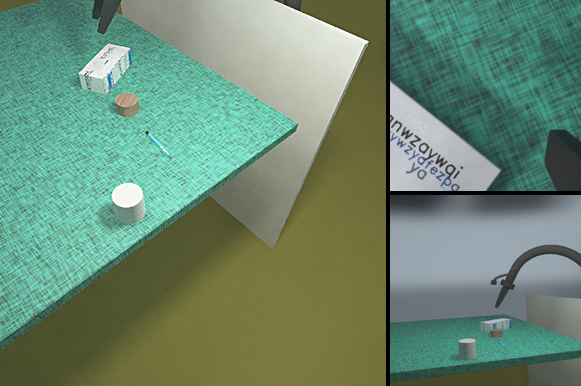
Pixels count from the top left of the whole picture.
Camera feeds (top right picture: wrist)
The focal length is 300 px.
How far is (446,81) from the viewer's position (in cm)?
24.2

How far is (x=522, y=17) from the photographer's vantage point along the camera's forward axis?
0.258 m

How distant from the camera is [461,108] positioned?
0.243 m

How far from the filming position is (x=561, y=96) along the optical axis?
0.854 ft

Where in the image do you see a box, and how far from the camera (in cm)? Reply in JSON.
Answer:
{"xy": [395, 130], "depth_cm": 18.4}
